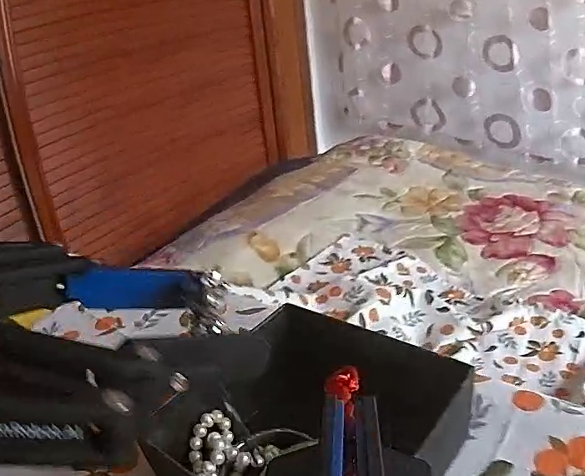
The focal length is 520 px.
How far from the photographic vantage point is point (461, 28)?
1.86 metres

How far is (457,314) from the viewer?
72.8 cm

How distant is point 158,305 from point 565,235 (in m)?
0.98

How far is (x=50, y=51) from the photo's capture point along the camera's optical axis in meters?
0.86

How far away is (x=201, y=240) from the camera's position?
1011 millimetres

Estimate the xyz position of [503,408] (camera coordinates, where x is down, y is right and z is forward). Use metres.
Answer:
(0.102, 0.126, 0.279)

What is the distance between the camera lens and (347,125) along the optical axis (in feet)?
7.80

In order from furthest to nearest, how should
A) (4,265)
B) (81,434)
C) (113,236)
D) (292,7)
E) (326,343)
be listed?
(292,7)
(113,236)
(326,343)
(4,265)
(81,434)

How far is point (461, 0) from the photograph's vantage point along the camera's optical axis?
71.09 inches

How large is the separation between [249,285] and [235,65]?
2.142ft

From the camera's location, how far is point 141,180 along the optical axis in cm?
111.0

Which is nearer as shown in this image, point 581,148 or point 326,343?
point 326,343

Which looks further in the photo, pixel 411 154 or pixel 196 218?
pixel 411 154

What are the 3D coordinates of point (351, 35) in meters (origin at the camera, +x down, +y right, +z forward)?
(-0.907, 0.245, 2.166)

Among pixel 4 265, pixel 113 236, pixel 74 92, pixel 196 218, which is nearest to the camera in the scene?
pixel 4 265

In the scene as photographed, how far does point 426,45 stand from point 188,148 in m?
1.26

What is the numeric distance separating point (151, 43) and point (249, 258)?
535 millimetres

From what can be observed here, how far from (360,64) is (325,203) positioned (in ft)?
4.18

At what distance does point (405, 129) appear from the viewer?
2.21 m

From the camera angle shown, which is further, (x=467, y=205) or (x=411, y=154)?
(x=411, y=154)

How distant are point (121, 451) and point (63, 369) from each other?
0.090 ft

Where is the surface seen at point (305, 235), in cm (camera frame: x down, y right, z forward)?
(-0.4, 2.7, 104.5)

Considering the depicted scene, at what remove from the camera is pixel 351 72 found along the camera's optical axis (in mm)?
2247
